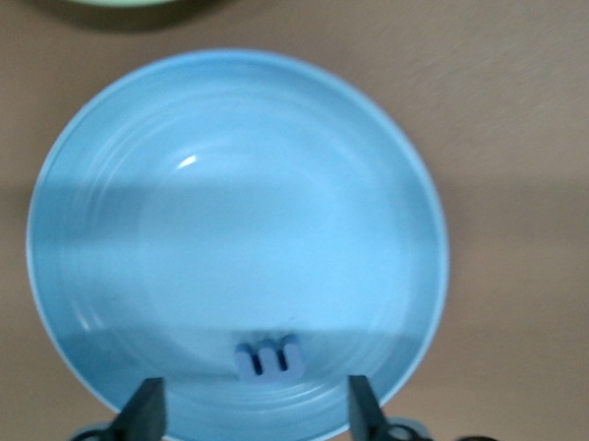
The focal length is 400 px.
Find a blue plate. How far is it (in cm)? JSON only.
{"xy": [230, 200], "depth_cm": 19.6}
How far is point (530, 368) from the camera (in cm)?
21.3
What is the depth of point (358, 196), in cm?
19.5
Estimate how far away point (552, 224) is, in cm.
19.3
